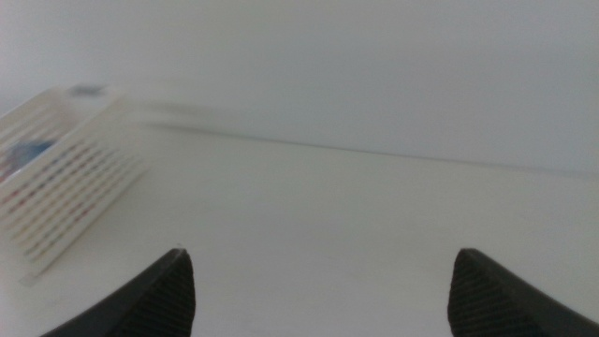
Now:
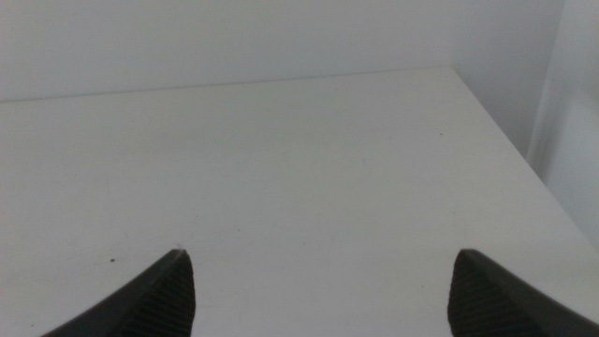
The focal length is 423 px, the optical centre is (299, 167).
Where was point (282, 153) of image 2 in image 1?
hidden
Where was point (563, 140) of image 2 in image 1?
out of view
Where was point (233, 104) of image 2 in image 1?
[471, 201]
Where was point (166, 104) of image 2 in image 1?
[401, 187]
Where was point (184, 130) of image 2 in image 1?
[422, 232]
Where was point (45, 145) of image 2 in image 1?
[299, 222]
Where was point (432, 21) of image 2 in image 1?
out of view
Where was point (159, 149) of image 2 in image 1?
[398, 253]
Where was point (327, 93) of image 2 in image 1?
[584, 204]
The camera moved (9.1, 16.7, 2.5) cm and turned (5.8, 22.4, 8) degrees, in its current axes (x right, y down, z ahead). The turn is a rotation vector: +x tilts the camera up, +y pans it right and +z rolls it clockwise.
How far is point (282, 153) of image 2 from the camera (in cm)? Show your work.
In image 1: hidden, so can't triangulate
Depth by eye ≈ 45.2 cm
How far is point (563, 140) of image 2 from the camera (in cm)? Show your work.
In image 1: out of view, so can't triangulate
Depth by eye ≈ 59.5 cm
